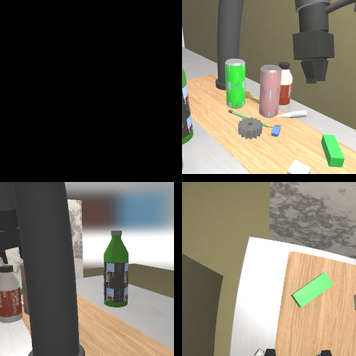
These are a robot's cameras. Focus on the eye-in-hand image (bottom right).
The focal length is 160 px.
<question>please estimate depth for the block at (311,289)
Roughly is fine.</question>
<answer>Around 24cm.</answer>
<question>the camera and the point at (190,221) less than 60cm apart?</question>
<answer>No.</answer>
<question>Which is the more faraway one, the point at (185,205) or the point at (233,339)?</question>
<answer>The point at (185,205).</answer>
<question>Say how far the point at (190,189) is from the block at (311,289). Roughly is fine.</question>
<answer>Around 167cm.</answer>
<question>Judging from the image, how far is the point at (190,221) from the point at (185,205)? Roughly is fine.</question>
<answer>Around 22cm.</answer>
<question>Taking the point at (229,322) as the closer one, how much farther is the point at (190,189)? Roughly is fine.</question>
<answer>Around 25cm.</answer>
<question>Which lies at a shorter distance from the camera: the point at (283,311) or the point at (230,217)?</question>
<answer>The point at (283,311).</answer>
